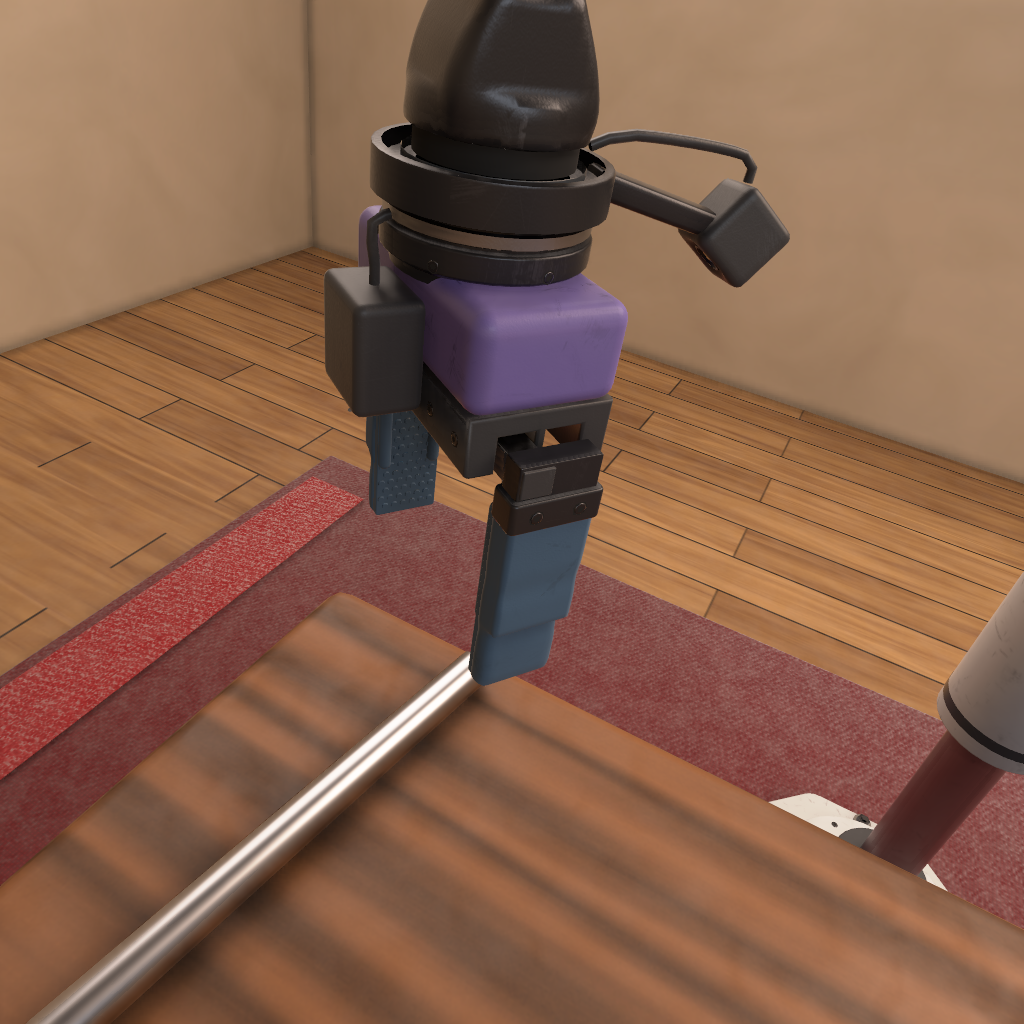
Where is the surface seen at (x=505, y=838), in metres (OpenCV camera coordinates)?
(-0.003, 0.151, 0.358)

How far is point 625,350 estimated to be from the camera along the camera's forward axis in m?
2.524

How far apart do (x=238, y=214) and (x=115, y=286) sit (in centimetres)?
51.1

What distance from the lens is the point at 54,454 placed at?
169.1cm

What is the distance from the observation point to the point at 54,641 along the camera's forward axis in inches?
50.05

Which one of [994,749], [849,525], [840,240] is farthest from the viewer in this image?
[840,240]

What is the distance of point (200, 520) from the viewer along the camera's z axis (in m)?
1.578

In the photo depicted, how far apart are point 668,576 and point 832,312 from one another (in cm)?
105.1

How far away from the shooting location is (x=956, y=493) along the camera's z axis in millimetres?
2063

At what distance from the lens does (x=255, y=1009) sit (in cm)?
29.0

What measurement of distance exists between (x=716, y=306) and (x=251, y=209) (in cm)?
155.6

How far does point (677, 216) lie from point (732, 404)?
7.121ft

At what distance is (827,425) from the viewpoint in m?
2.284

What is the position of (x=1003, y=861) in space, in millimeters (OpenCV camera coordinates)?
(746, 530, 1172)

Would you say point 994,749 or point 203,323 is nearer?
point 994,749

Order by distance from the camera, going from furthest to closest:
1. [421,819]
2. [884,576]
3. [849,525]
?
[849,525] > [884,576] > [421,819]

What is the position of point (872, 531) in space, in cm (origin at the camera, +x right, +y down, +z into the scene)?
(87.1, 4.7, 186.5)

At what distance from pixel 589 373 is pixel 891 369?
2242 millimetres

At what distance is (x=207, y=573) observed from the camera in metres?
1.436

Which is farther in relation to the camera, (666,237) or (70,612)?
(666,237)

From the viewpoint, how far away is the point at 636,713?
1.309m

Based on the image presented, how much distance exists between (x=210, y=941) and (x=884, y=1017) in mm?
275

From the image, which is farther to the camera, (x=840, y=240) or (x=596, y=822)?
(x=840, y=240)
